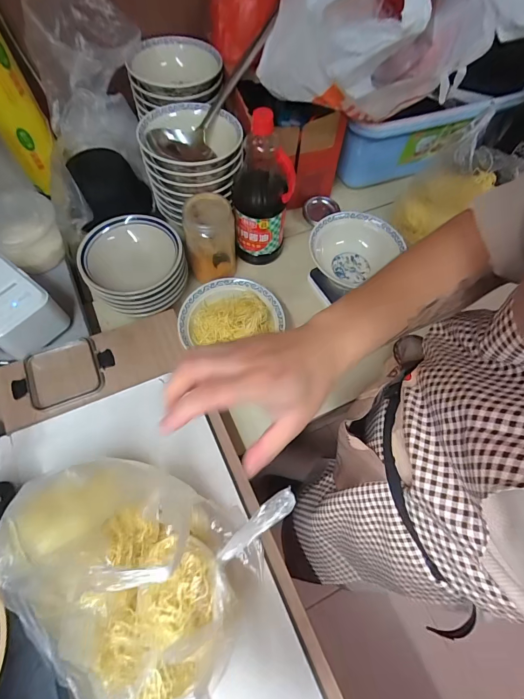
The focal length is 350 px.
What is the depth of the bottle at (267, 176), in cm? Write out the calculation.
Edges: (271, 109), (241, 258)
Physical span ≈ 28.4 cm
Span in pixels = √((271 - 241)² + (258 - 109)²) = 152 px
Distance = focal length · physical span / span in pixels = 350 · 28.4 / 152 = 65.4 cm
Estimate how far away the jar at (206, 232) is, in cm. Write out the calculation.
Edges: (205, 193), (215, 280)
Physical span ≈ 17.2 cm
Span in pixels = √((215 - 205)² + (280 - 193)²) = 88 px
Distance = focal length · physical span / span in pixels = 350 · 17.2 / 88 = 68.4 cm
